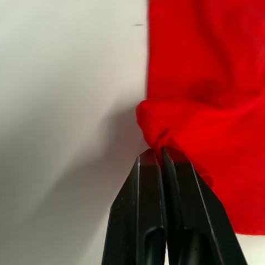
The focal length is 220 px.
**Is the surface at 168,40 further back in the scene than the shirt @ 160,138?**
Yes

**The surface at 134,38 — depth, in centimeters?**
Approximately 13.8 centimeters

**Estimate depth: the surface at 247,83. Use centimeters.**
Approximately 13.2 centimeters

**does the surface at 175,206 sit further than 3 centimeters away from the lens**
Yes

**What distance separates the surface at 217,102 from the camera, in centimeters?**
Approximately 12.4 centimeters

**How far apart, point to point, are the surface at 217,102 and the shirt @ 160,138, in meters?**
Approximately 0.052 meters

